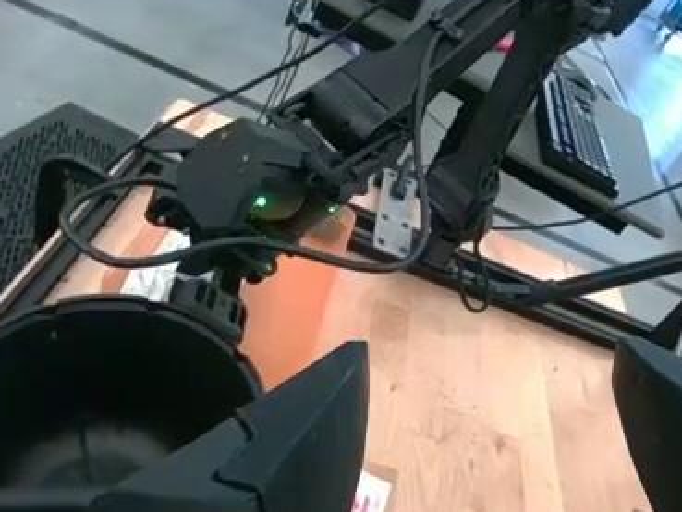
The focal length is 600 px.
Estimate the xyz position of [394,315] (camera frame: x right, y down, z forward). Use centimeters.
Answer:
(6.6, 7.0, 71.0)

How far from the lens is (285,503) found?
6.7cm

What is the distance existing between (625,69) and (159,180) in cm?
517.8

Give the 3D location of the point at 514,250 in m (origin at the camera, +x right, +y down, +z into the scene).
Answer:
(0.265, -0.008, 0.884)

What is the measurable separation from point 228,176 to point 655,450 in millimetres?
362

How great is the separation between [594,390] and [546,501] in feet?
0.679

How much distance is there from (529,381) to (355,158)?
412 millimetres

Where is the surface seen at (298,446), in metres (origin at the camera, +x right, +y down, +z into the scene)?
(-0.005, 0.022, 0.070)

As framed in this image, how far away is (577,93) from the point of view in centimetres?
129.2

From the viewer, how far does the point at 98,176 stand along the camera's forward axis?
0.656 metres

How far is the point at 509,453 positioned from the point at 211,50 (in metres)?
2.497

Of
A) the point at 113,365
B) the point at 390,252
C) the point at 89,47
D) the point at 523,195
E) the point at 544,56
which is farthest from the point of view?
the point at 89,47

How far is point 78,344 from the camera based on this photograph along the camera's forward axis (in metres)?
0.439

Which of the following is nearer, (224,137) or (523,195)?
(224,137)

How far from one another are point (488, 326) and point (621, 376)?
26.84 inches

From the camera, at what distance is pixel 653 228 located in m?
0.988

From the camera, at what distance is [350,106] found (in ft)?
1.469

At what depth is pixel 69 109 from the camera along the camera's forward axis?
3.827 feet

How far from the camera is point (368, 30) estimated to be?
3.343 ft

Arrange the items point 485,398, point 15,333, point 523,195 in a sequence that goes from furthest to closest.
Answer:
point 523,195 > point 485,398 > point 15,333

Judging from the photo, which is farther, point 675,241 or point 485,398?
point 675,241

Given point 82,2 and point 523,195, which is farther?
point 82,2

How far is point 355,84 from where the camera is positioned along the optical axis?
0.456m
